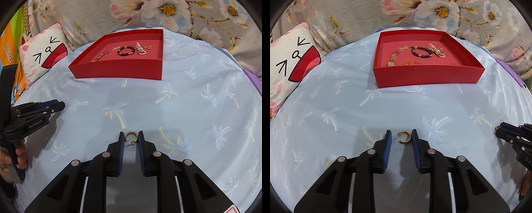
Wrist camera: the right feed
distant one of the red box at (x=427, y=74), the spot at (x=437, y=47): spot at (x=437, y=47)
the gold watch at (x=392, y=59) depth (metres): 0.240
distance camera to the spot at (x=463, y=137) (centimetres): 12.0
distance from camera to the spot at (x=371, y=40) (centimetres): 34.3
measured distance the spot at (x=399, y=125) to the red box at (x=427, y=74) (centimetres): 10.3
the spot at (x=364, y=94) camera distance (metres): 0.180
